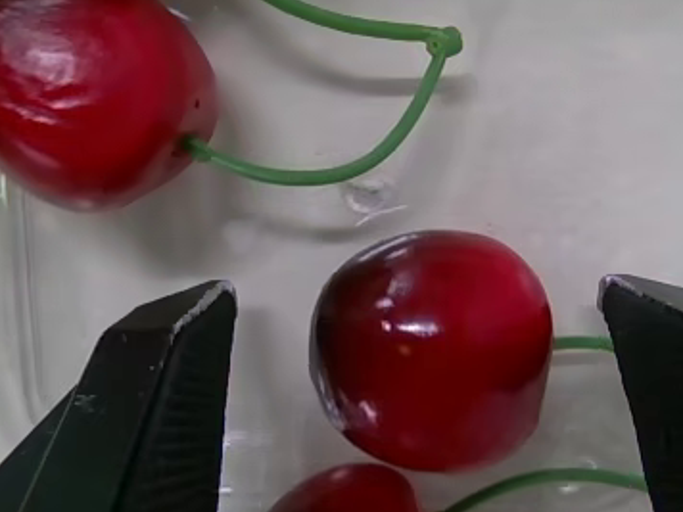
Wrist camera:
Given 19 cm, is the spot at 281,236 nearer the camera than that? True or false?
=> true
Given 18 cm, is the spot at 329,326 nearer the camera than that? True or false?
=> true
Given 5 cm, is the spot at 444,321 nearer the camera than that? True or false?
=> false
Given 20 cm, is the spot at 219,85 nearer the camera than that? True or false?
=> true
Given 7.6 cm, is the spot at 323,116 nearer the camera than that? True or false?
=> false
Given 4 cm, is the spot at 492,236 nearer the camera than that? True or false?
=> false
